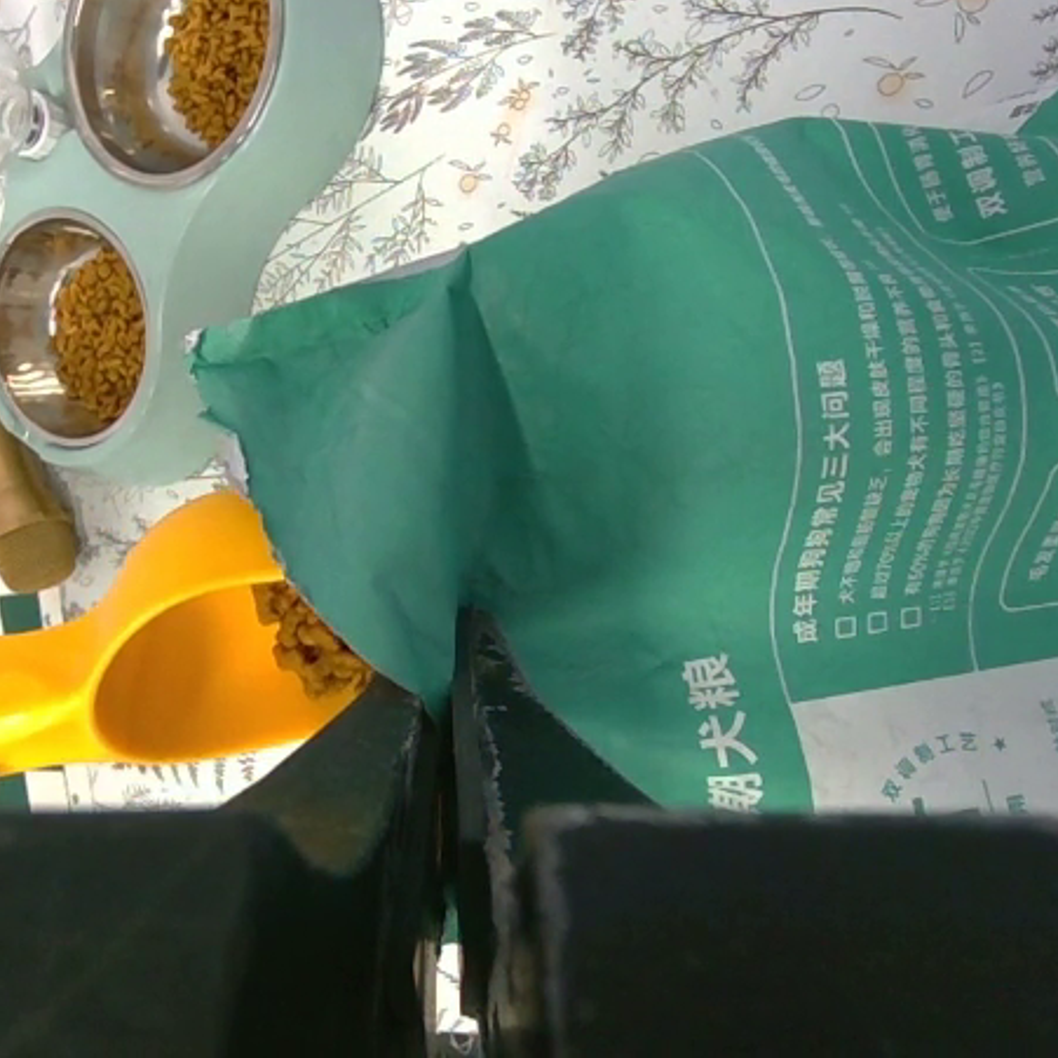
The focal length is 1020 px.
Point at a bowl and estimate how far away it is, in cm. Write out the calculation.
Pixel: (55, 238)
Edge pixels: (42, 433), (63, 208)
Apparent size = √((63 − 42)² + (433 − 208)²) = 226 px
Physical size ≈ 11.7 cm
Distance from the camera = focal length × physical size ÷ apparent size = 1020 × 11.7 ÷ 226 = 52.8 cm
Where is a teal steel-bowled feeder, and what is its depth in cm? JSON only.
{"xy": [132, 188], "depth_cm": 48.2}
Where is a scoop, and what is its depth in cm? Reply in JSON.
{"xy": [151, 683], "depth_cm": 20.1}
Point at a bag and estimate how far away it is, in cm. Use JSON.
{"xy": [897, 437], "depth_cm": 16.0}
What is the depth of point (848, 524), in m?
0.162
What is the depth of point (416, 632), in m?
0.120
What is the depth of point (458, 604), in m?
0.133
